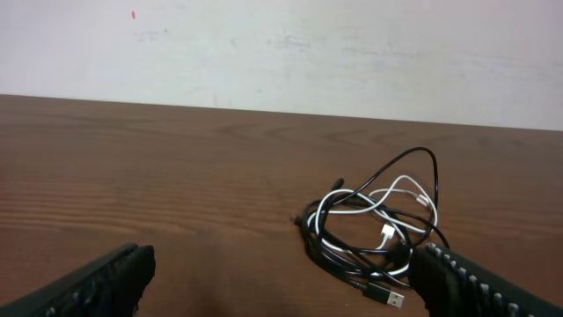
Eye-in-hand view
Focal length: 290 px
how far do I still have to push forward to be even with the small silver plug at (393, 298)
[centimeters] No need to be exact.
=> 11 cm
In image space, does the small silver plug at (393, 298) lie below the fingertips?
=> yes
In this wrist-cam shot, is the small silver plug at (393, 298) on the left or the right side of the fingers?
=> right
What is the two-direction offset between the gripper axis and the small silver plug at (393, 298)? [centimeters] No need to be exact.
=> right by 10 cm; down by 16 cm
